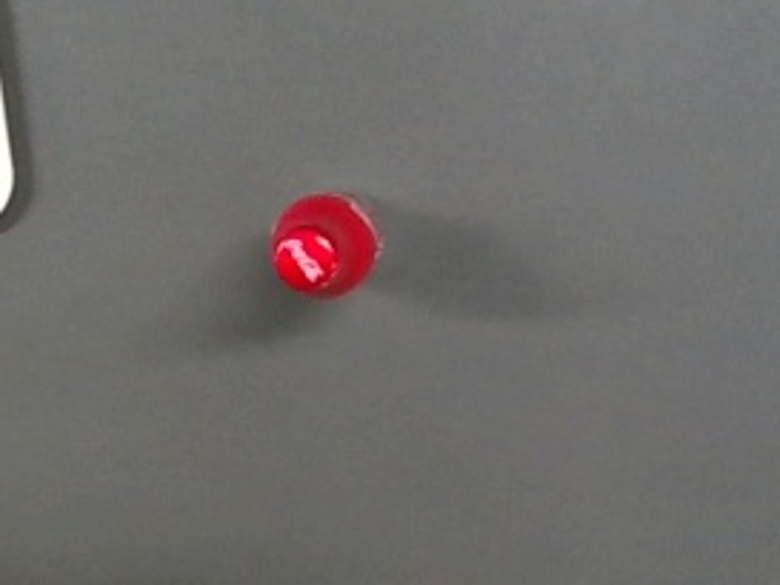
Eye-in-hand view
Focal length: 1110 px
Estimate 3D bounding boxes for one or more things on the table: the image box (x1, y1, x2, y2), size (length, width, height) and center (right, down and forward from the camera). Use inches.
red bottle: [271, 194, 380, 300]; [1.9, 1.9, 5.6]; [-1.2, -1.1, 23.5] in

